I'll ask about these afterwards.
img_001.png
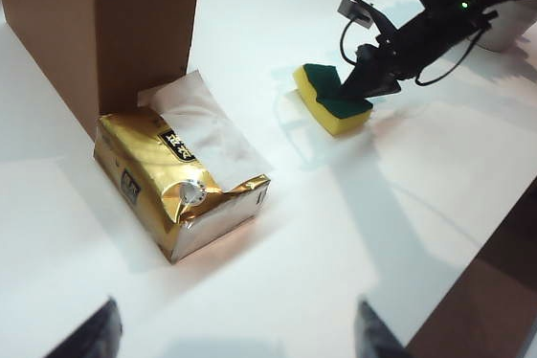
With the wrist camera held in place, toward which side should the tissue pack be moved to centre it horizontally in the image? right
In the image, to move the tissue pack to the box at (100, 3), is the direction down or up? up
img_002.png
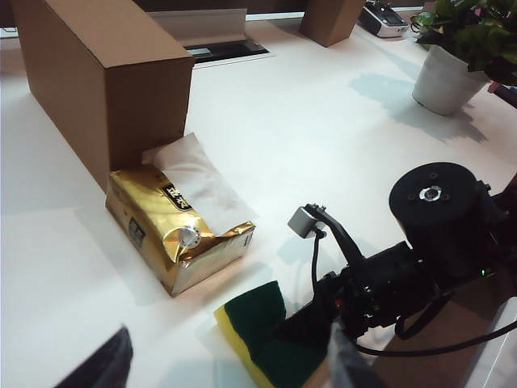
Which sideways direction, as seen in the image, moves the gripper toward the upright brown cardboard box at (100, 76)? left
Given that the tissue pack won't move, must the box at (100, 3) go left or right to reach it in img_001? right
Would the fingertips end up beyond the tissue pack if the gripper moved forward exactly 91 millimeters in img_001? nope
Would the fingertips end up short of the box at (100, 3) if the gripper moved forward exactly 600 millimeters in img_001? nope
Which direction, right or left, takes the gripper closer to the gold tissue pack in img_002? left
